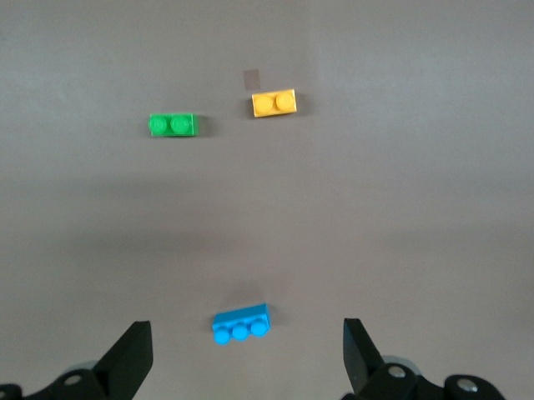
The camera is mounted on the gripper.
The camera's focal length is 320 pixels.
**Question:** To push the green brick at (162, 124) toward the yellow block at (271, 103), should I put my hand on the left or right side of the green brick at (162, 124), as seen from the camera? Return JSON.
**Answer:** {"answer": "left"}

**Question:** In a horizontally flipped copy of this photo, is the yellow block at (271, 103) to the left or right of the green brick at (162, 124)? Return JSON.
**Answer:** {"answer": "left"}

